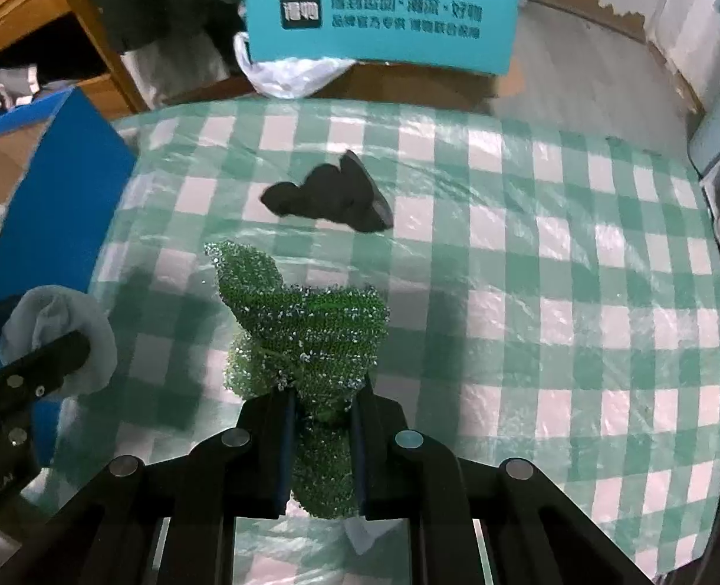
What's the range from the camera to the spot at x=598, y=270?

10.2 in

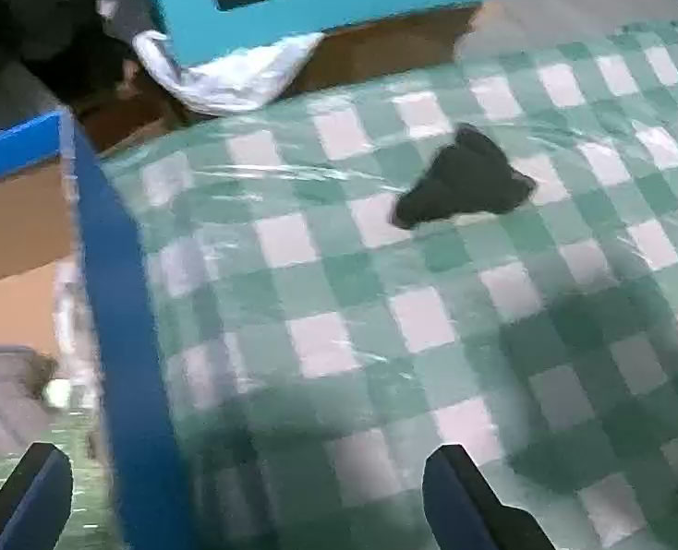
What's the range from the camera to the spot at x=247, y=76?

19.8 in

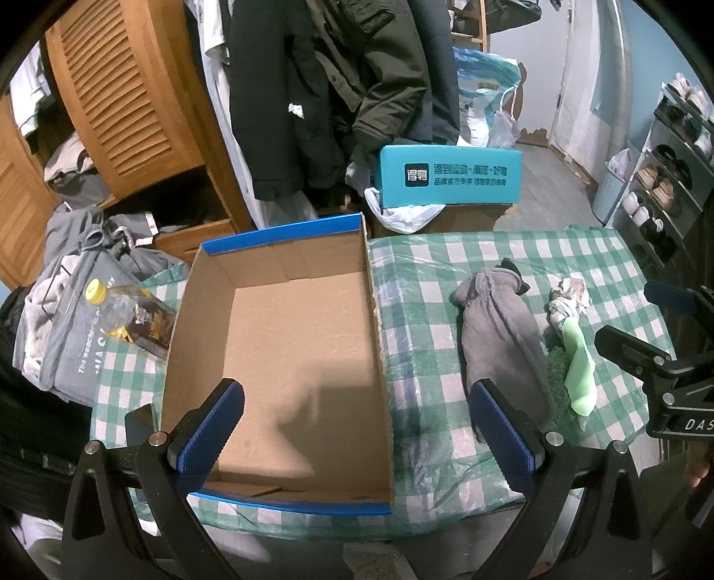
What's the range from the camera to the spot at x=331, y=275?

15.3 in

